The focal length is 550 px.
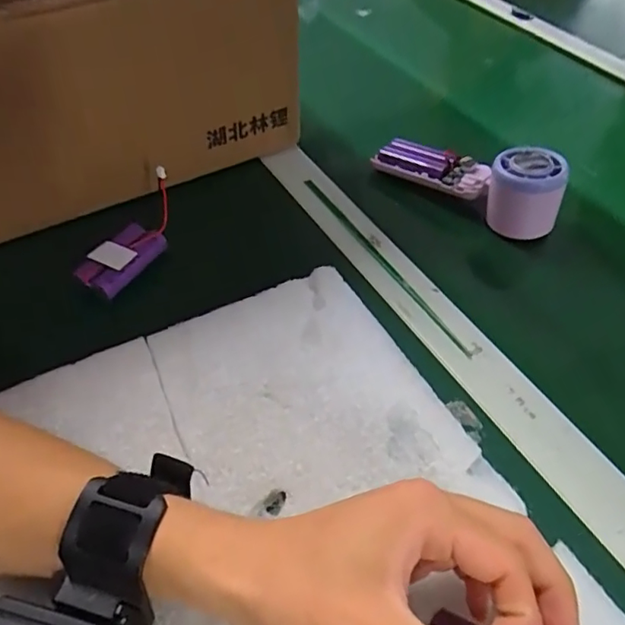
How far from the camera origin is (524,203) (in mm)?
425

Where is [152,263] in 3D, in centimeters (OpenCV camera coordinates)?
(-12.0, -3.7, 41.3)

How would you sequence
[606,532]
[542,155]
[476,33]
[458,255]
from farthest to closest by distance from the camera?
[476,33], [458,255], [542,155], [606,532]

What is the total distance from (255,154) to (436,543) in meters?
0.40

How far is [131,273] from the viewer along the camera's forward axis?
398mm

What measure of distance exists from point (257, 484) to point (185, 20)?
33.7cm

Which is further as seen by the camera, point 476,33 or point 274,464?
point 476,33

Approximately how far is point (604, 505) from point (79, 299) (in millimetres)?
355

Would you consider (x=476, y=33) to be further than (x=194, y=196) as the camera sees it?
Yes

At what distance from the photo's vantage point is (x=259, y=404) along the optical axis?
0.33 m

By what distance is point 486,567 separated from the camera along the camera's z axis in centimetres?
19.6

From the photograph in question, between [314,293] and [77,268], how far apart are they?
16.9 centimetres

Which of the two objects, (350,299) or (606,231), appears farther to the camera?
(606,231)

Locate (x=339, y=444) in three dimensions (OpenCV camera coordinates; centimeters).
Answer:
(1.5, 7.5, 31.1)

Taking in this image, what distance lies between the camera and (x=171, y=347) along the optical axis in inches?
13.94

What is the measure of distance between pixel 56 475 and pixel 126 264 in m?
0.19

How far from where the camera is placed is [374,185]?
0.52 m

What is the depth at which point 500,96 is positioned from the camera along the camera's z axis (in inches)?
45.99

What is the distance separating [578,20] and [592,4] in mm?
43

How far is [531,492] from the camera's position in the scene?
0.30 meters

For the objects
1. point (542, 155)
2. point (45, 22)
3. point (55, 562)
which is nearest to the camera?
point (55, 562)

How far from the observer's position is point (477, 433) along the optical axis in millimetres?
330

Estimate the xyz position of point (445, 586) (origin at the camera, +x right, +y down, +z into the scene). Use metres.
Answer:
(0.060, 0.125, 0.250)
